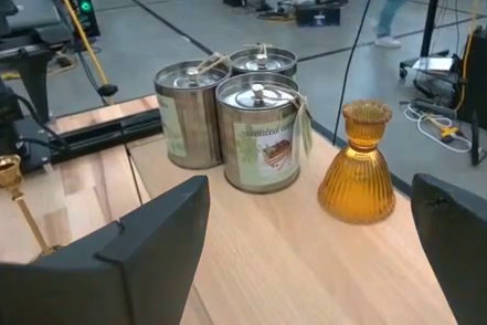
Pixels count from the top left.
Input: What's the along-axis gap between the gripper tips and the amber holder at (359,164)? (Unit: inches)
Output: Roughly 7 in
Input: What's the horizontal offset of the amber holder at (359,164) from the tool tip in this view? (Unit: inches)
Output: Right 2 in
